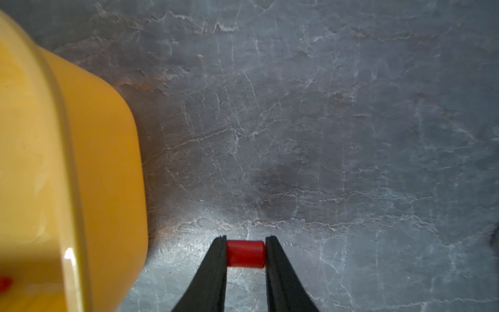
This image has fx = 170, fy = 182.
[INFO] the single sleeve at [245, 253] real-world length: 1.8 centimetres
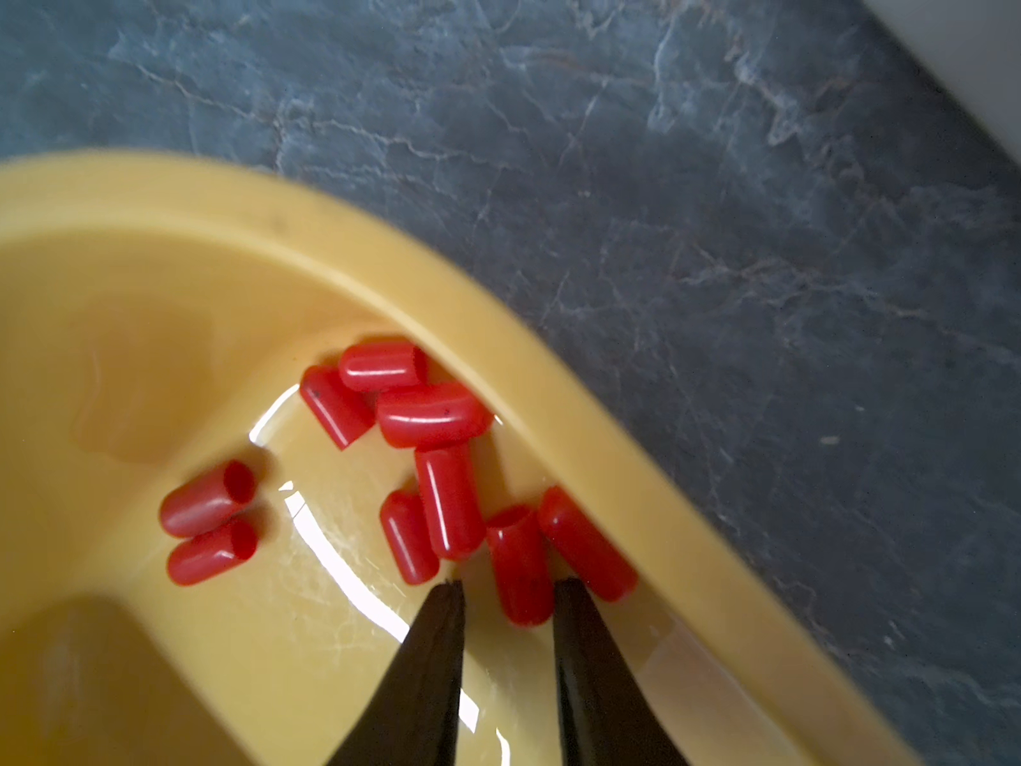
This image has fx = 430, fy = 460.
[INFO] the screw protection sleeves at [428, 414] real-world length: 2.2 centimetres
